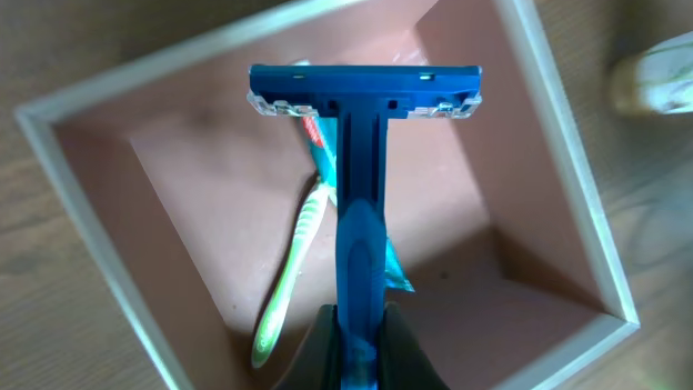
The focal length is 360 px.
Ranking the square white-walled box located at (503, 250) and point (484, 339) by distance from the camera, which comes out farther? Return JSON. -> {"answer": "square white-walled box located at (503, 250)"}
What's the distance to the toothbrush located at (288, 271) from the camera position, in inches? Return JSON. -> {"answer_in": 8.8}
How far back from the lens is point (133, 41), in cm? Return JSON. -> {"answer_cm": 20.2}
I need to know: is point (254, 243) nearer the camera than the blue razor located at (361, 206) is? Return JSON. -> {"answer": false}
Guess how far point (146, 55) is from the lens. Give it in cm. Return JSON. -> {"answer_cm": 20.4}
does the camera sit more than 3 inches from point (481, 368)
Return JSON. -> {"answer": true}
